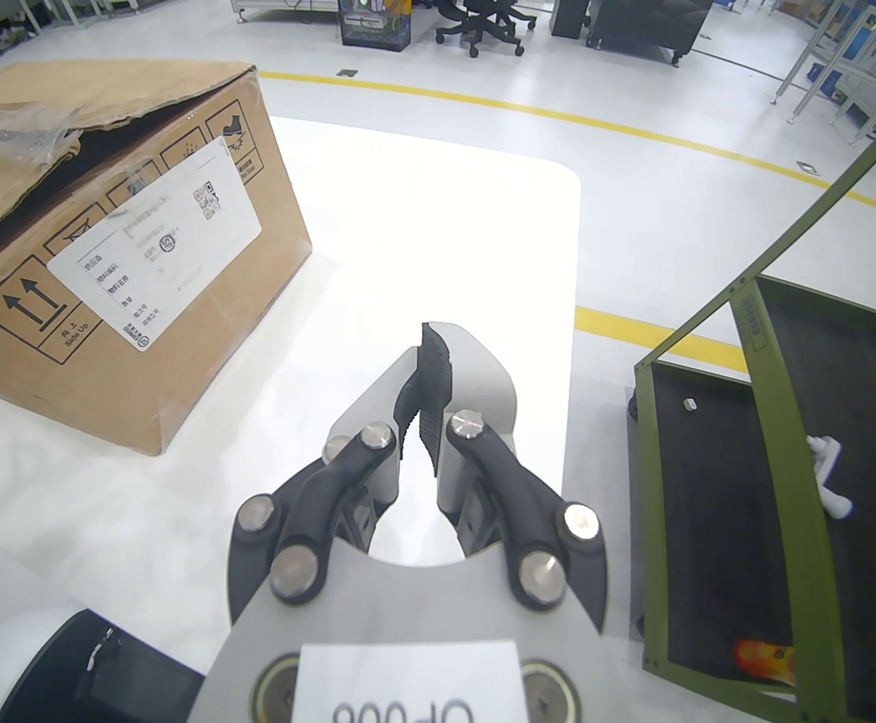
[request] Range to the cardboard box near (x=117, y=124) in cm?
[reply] 15.0
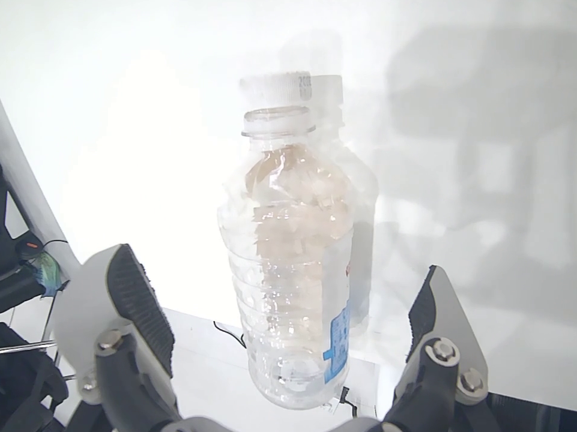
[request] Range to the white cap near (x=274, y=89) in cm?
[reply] 13.9
